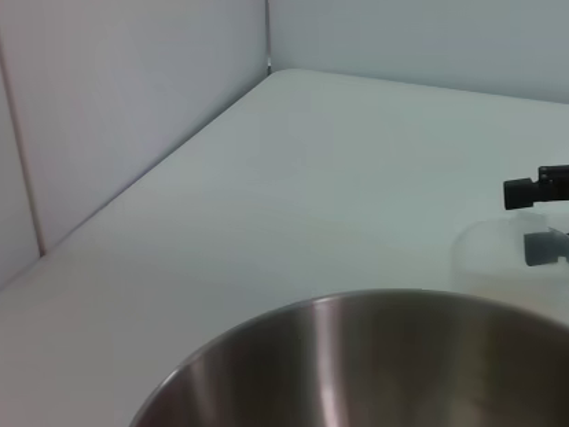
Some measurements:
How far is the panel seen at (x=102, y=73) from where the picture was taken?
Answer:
The camera depth at the panel seen at (x=102, y=73) is 60.6 cm.
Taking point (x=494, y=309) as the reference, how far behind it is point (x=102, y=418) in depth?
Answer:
Relative to point (x=494, y=309), point (x=102, y=418) is further back by 7.3 cm.
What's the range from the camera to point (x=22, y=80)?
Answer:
The distance between the lens and point (x=22, y=80) is 53.0 cm.
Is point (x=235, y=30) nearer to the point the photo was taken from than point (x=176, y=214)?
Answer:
no
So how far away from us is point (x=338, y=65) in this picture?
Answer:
The distance from the camera to point (x=338, y=65) is 86.7 cm.
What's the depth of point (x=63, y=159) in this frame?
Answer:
Point (x=63, y=159) sits 58.4 cm from the camera.
